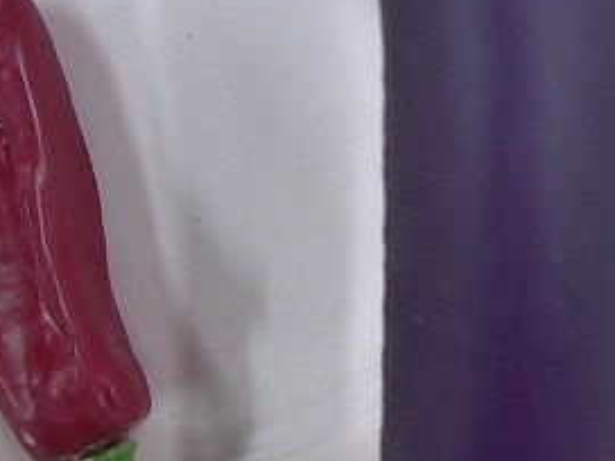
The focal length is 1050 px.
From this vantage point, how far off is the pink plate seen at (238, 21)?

The depth is 30.3 cm.

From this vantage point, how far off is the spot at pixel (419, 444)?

The depth is 9.0 cm.

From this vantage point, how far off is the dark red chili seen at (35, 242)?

The depth is 31.3 cm.

